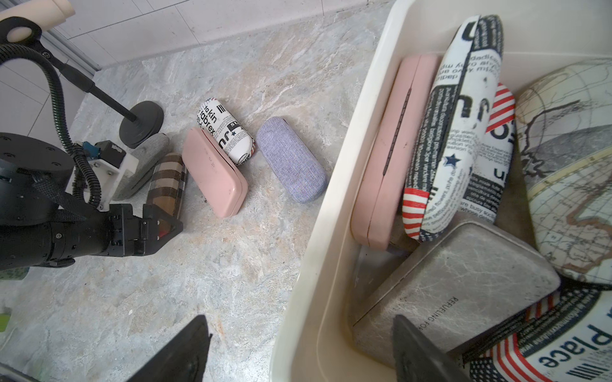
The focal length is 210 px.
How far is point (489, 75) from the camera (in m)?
0.138
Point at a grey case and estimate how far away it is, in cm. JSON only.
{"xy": [298, 170], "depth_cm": 32.0}
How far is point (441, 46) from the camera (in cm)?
19.7
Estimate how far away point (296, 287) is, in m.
0.130
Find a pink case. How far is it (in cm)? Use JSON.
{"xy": [217, 177], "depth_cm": 34.5}
